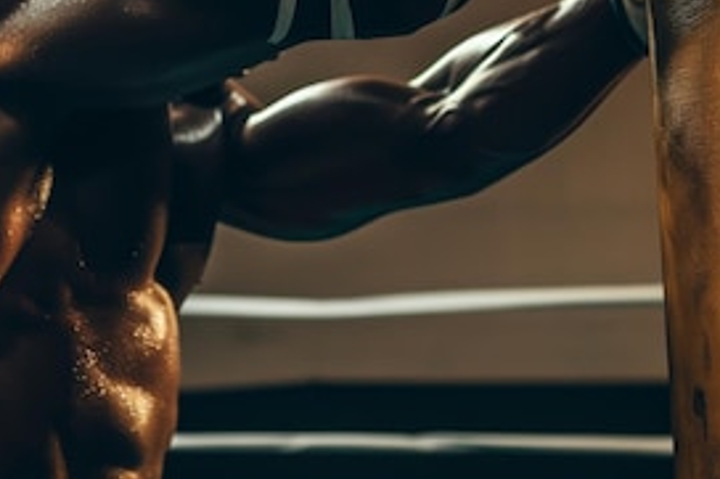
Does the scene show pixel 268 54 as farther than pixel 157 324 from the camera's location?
No

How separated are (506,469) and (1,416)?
2365 mm

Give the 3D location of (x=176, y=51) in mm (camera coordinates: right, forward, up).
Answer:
(-175, 1283, 179)

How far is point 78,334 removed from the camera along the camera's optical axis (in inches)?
58.3

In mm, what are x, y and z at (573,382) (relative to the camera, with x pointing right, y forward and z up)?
(658, 4234, -439)

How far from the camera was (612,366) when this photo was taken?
14.0 feet

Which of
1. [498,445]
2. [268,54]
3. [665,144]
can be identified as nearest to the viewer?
[665,144]

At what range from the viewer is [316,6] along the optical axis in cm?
124

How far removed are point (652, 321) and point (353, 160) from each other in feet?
8.46

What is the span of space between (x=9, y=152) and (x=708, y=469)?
843 mm

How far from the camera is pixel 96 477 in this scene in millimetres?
1487

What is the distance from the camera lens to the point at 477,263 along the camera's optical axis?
440 cm

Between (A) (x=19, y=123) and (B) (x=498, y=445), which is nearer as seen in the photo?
(A) (x=19, y=123)

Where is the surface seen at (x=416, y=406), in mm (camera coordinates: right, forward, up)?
(174, 4209, -509)

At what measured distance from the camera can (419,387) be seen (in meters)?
4.28

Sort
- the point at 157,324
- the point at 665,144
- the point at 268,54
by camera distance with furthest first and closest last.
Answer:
the point at 157,324, the point at 268,54, the point at 665,144

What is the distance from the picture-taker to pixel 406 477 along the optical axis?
3628 mm

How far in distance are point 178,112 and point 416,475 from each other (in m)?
1.91

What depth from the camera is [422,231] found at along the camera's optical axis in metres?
4.43

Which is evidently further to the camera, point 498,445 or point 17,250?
point 498,445

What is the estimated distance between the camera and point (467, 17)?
4.48 metres

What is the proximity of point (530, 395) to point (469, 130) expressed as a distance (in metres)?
2.51

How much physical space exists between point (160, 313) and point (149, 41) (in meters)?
0.44
